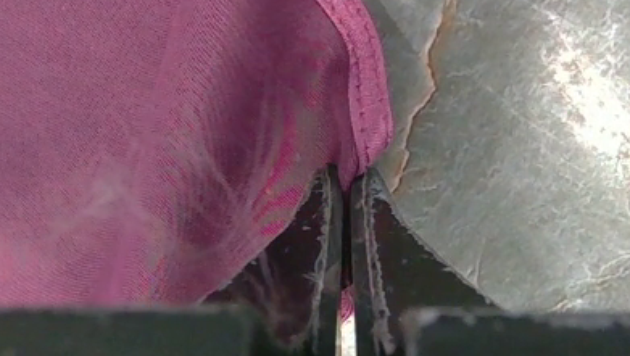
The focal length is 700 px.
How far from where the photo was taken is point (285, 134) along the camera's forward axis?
0.157 metres

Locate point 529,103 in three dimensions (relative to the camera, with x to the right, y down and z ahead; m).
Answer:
(0.045, -0.015, 0.142)

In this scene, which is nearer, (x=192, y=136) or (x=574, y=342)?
(x=574, y=342)

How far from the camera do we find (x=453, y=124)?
146 millimetres

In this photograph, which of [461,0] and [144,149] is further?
[144,149]

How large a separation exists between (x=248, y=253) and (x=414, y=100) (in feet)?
0.182

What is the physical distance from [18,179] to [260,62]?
68 mm

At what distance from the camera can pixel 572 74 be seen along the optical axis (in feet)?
0.453

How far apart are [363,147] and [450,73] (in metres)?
0.025

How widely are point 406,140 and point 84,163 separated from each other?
0.077m

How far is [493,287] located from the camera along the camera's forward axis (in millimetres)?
155

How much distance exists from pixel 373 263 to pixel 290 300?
16 millimetres

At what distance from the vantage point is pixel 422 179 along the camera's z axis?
15.1cm

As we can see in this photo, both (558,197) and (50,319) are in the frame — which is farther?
(558,197)

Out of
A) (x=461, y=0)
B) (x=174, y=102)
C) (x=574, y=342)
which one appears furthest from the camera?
(x=174, y=102)

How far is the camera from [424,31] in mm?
142

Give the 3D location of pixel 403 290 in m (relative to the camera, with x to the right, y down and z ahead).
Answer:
(0.011, 0.013, 0.085)

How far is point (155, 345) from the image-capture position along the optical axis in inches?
1.38

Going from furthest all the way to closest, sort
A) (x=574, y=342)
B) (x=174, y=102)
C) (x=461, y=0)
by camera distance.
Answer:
(x=174, y=102), (x=461, y=0), (x=574, y=342)

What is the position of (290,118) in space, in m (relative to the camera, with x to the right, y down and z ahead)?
(-0.005, -0.014, 0.156)

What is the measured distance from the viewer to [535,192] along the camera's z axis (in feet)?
0.482

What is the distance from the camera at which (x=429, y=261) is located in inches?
3.77

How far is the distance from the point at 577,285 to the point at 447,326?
12.8 centimetres
